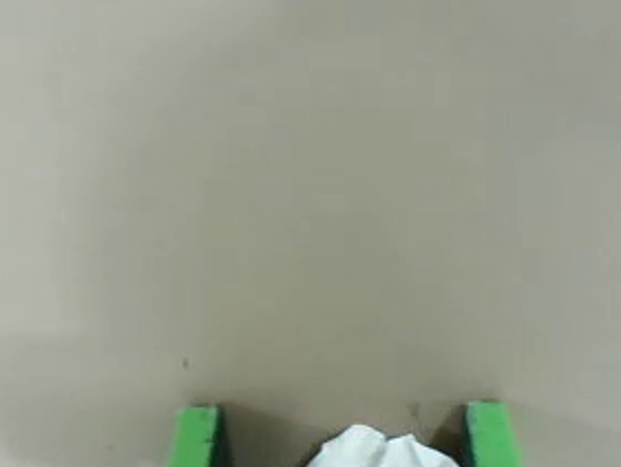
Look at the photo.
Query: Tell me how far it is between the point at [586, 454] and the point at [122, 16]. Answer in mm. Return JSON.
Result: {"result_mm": 119}
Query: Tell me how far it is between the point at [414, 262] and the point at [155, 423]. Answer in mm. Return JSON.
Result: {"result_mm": 60}
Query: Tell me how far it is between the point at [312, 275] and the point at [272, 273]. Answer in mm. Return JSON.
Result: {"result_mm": 7}
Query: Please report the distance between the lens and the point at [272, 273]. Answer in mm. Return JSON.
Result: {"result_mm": 138}
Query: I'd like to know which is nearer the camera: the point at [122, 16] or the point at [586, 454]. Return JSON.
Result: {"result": "point at [122, 16]"}
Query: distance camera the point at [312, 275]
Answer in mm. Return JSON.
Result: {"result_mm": 137}
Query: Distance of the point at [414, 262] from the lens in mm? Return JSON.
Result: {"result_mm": 135}
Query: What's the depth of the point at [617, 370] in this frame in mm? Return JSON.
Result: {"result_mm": 142}
